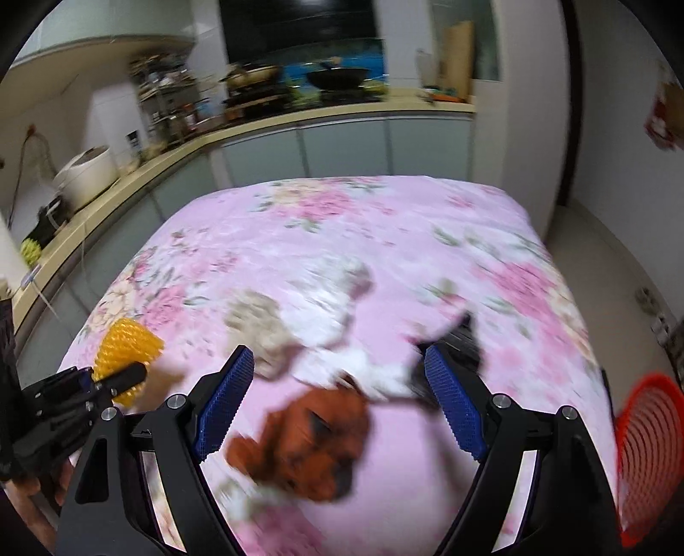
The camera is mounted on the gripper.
camera depth of the point at [385, 166]: 1054mm
camera depth of the point at [268, 185]: 467mm
camera depth of the point at [186, 96]: 1077mm
camera depth of the point at [369, 251]: 297mm
camera depth of the point at [244, 122]: 981mm
camera depth of the point at [167, 412]: 63mm
the point at [137, 394] to the point at [244, 122] dist: 1190mm
the point at [137, 394] depth (from camera): 147mm
